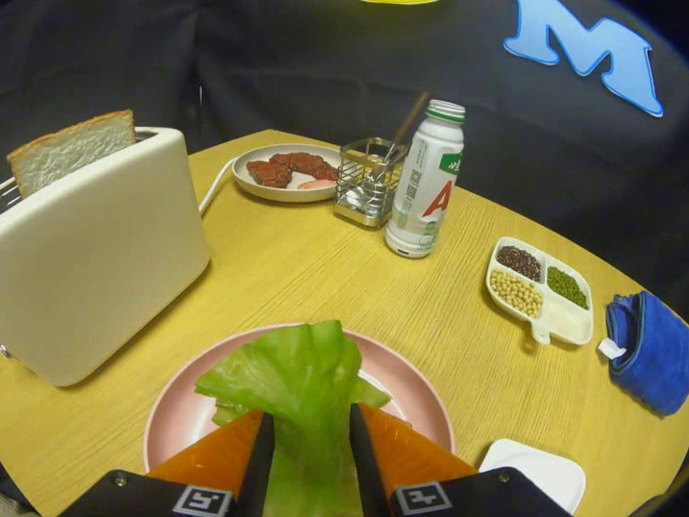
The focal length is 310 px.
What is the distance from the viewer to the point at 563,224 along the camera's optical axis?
0.547 meters

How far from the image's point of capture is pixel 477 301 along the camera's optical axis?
0.335m

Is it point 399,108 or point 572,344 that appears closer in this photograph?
point 572,344

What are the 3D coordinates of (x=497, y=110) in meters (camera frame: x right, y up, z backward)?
(0.307, 0.339, -0.504)

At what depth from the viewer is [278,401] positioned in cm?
13.5

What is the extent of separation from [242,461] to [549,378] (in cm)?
30.5

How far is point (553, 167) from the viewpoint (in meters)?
0.500

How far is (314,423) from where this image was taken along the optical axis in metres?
0.130

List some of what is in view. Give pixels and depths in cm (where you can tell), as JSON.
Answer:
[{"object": "pink plate", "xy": [180, 413], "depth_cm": 17.6}, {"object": "small white tray", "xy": [535, 471], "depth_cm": 15.8}, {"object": "white bottle", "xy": [426, 183], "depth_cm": 31.0}, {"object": "green lettuce leaf", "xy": [297, 375], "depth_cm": 14.5}, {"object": "wire utensil holder", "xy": [368, 182]}, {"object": "blue cloth", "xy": [652, 351]}]

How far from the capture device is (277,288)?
322 millimetres

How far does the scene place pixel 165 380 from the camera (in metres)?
0.216

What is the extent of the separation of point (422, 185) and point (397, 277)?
12.1cm

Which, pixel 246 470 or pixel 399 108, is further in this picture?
pixel 399 108

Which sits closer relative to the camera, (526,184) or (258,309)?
(258,309)

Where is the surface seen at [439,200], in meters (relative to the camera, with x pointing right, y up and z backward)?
(0.102, 0.072, -0.322)

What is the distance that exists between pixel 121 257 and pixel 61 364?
0.392 feet

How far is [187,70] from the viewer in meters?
0.761

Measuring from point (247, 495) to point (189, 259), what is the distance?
0.264 meters
